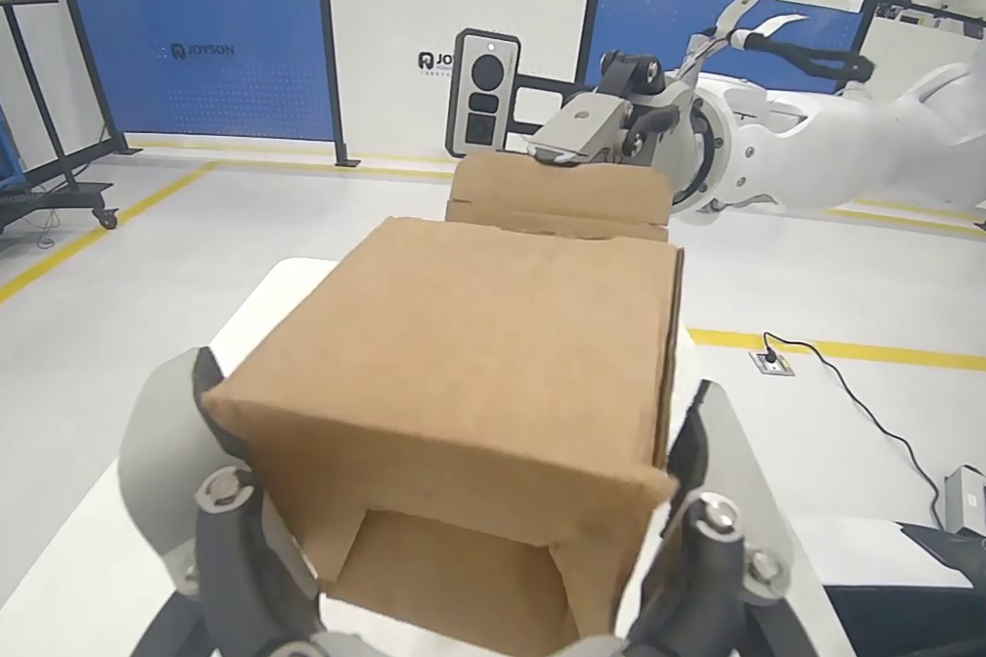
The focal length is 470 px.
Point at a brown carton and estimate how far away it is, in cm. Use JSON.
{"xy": [452, 423], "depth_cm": 8.3}
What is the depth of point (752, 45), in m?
0.21
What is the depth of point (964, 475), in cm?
116.1
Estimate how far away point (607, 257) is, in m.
0.12
